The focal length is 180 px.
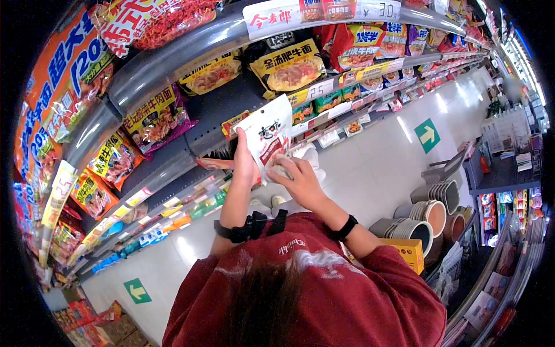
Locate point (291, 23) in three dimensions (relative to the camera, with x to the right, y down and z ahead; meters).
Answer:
(0.010, -0.182, 0.161)

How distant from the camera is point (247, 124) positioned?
312 mm

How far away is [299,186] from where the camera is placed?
1.204ft

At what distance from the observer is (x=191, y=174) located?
0.597 metres

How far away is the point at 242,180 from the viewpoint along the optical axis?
0.307m

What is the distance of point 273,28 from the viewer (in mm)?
160

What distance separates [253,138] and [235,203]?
0.123 m

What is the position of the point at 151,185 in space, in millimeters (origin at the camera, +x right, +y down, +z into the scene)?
(-327, 32, 350)

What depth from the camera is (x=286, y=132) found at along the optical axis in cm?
38.8

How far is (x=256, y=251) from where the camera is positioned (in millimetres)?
297

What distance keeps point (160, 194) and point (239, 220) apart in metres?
0.464

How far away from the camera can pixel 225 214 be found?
31.3 cm

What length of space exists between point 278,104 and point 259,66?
94mm

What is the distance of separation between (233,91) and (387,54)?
0.484 metres

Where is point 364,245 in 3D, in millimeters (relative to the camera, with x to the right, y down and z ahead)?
(174, 157, 330)

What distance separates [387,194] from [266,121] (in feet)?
4.725

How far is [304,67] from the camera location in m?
0.340
